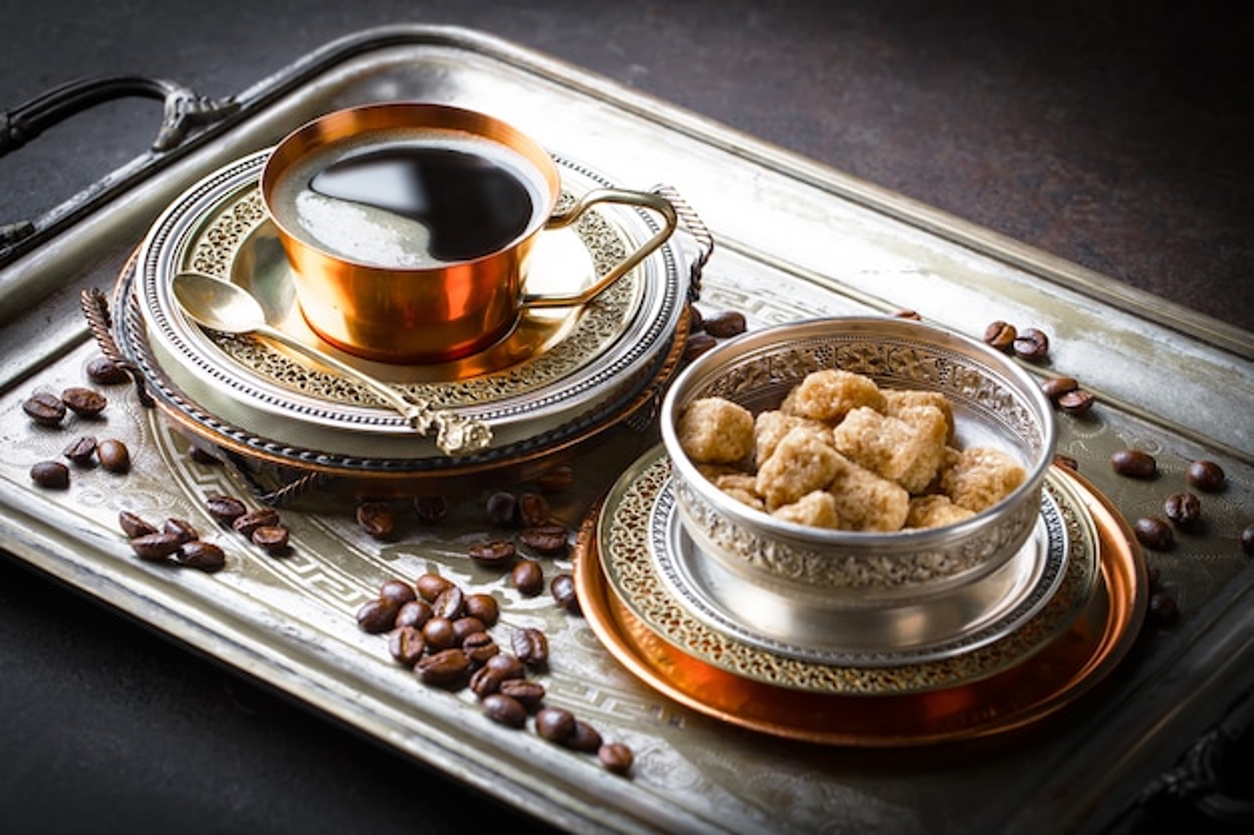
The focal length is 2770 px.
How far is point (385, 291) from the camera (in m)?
0.710
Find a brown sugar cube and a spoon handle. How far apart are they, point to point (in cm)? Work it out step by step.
Brown sugar cube: pixel (832, 395), depth ≈ 68.9 cm
Spoon handle: pixel (351, 373), depth ≈ 70.9 cm
Difference across the image ≈ 12.2 cm
Depth difference = 70.9 - 68.9 = 2.0 cm
Straight-line distance = sqrt(difference across the image^2 + depth difference^2) = sqrt(12.2^2 + 2.0^2) = 12.4 cm
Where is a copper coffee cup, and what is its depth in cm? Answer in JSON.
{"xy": [405, 279], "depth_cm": 70.7}
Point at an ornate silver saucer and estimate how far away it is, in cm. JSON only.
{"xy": [469, 387], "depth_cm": 71.5}
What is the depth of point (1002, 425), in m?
0.694
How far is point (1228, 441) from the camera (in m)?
0.744
